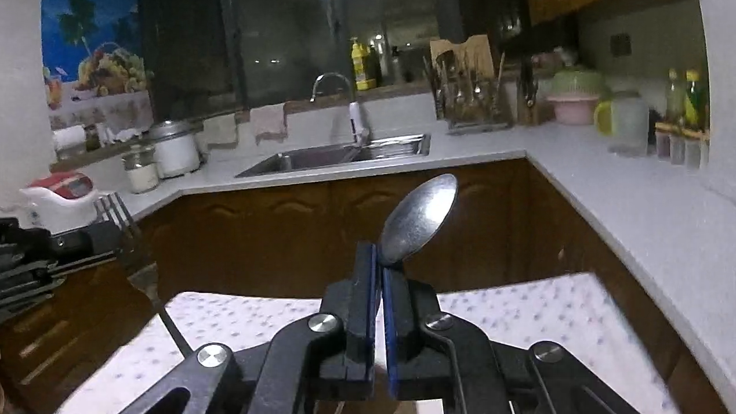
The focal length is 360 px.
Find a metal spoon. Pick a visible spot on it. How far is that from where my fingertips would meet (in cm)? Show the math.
Where the fingertips would meet: pixel (376, 257), depth ≈ 12.9 cm
Metal spoon: pixel (416, 220), depth ≈ 11.3 cm
Ahead = object depth − fingertip depth = 11.3 − 12.9 = -1.6 cm
Right of the fingertips ≈ 1.2 cm
Down from the fingertips ≈ -1.7 cm
Distance = √(ahead² + right² + down²) = √((-1.6)² + 1.2² + (-1.7)²) = 2.6 cm
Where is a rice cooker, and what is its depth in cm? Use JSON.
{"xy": [74, 207], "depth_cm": 90.2}
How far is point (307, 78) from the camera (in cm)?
195.2
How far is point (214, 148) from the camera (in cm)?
195.3
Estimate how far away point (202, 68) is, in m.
2.062
